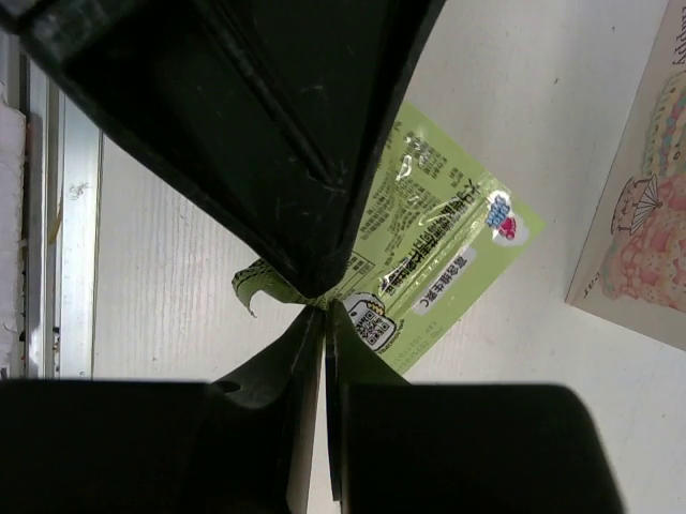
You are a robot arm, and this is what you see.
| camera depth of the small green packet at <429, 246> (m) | 0.145 |
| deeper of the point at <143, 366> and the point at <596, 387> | point at <596, 387> |
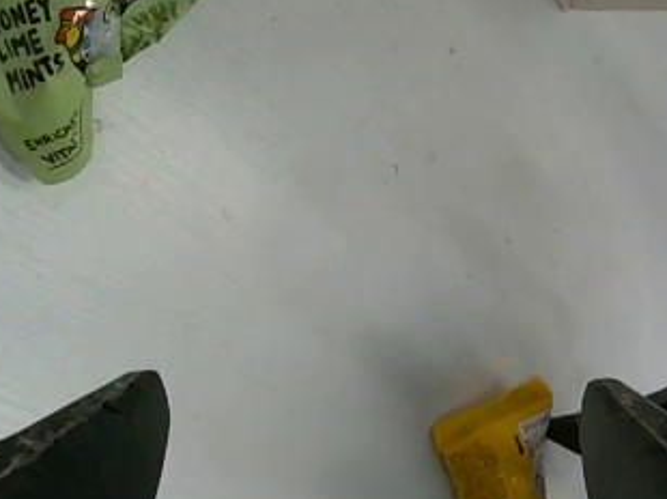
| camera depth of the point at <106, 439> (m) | 0.122 |
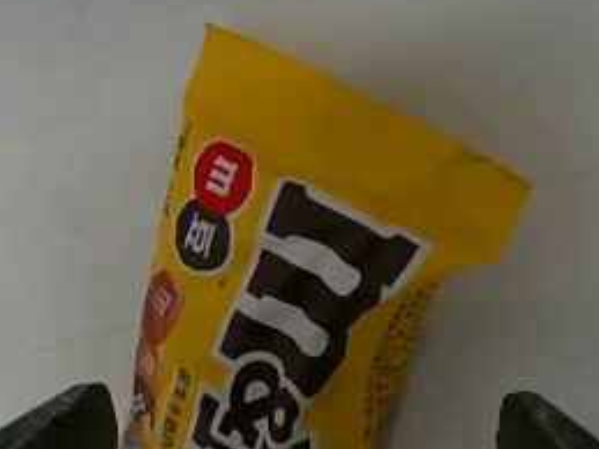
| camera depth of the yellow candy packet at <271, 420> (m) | 0.146 |
